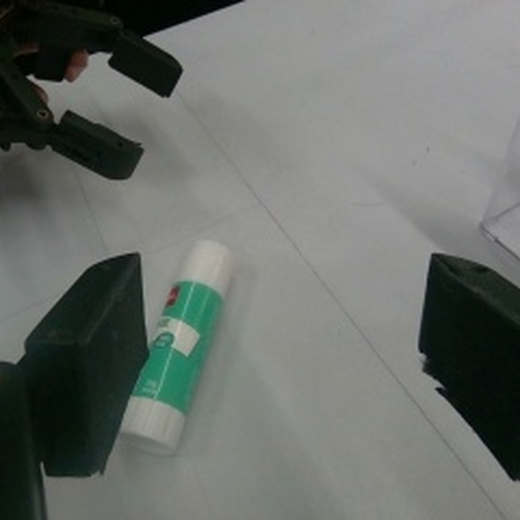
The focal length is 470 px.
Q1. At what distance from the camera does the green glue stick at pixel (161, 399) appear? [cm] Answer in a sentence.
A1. It's about 18.2 centimetres away.

